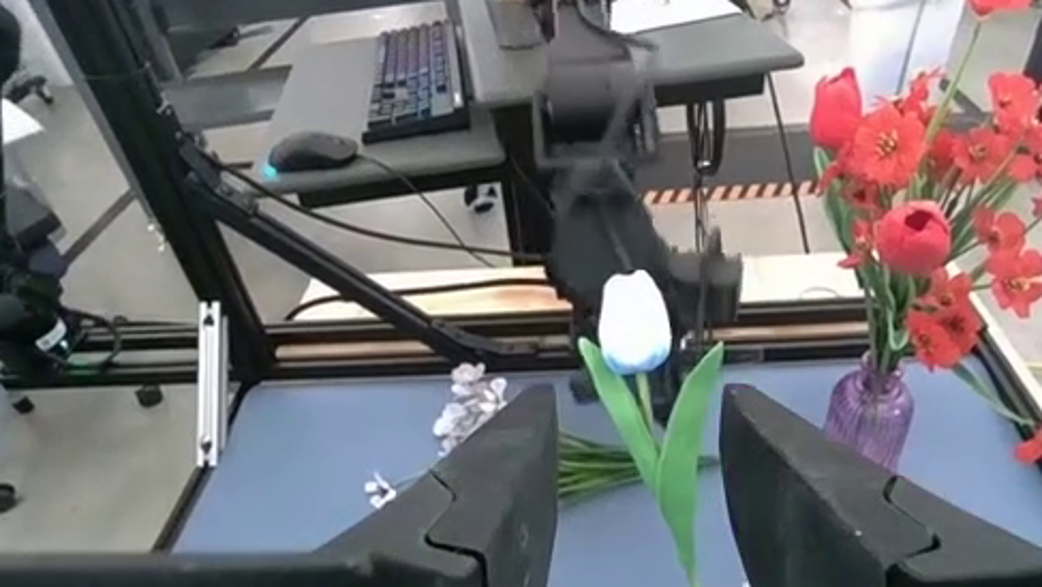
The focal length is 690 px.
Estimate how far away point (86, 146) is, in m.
3.212
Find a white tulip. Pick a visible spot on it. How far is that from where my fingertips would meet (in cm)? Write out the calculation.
Where the fingertips would meet: pixel (644, 416), depth ≈ 10.9 cm
White tulip: pixel (630, 322), depth ≈ 40.9 cm
Forward = object depth - fingertip depth = 40.9 - 10.9 = 30.0 cm
Right of the fingertips ≈ 2.1 cm
Down from the fingertips ≈ -0.4 cm
Straight-line distance = sqrt(forward^2 + right^2 + down^2) = sqrt(30.0^2 + 2.1^2 + (-0.4)^2) = 30.1 cm
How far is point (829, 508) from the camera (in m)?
0.068
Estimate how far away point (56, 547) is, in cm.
153.5
